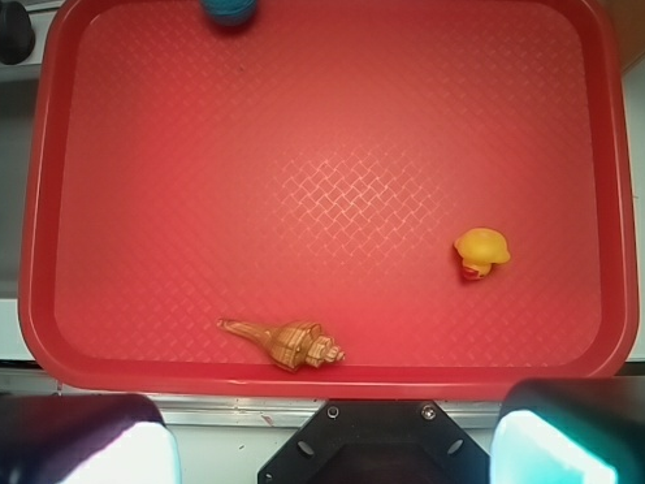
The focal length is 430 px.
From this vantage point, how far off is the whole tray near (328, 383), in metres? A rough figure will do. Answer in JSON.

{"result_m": 0.26}

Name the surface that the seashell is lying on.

A red textured plastic tray

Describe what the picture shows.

A red tray holds a brown spiral seashell, a small yellow rubber duck and a blue ball at its top edge, with parts of a dark gripper visible at the bottom.

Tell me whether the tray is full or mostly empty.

The tray is mostly empty.

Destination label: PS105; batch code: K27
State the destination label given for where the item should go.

PS105

